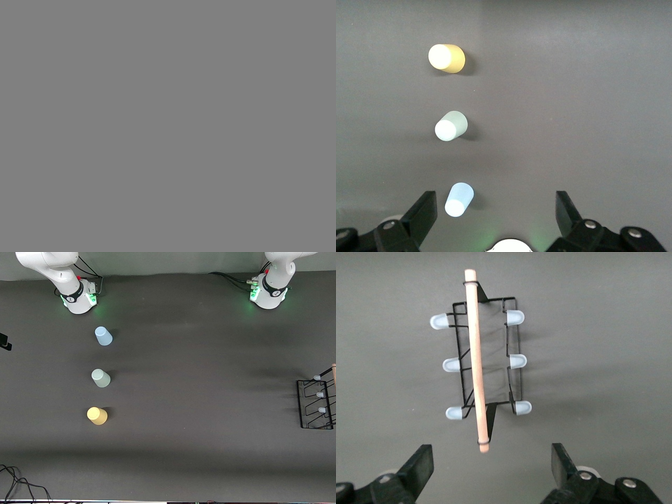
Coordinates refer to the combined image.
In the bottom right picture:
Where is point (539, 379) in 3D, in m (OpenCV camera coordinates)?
(0.075, -0.002, 0.454)

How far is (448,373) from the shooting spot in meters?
0.451

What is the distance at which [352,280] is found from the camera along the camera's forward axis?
411 millimetres

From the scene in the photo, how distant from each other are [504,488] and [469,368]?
12.30 inches

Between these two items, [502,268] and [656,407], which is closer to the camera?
[502,268]

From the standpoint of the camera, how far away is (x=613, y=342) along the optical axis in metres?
0.438

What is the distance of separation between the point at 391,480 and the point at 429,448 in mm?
41

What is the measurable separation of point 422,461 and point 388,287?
0.417 m

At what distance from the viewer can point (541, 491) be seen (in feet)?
1.678

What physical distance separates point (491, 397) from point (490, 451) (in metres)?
0.134

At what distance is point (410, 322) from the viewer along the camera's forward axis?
1.405 feet

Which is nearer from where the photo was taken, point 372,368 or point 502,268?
point 502,268

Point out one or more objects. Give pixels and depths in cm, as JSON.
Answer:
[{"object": "rack", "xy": [485, 359], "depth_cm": 44.5}]

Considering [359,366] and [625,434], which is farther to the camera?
[625,434]

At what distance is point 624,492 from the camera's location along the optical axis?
91mm

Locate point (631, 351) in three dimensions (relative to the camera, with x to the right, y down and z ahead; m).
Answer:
(0.276, -0.063, 0.442)

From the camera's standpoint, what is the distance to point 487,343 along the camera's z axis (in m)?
0.439

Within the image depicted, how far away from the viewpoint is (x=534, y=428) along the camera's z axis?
1.568 feet
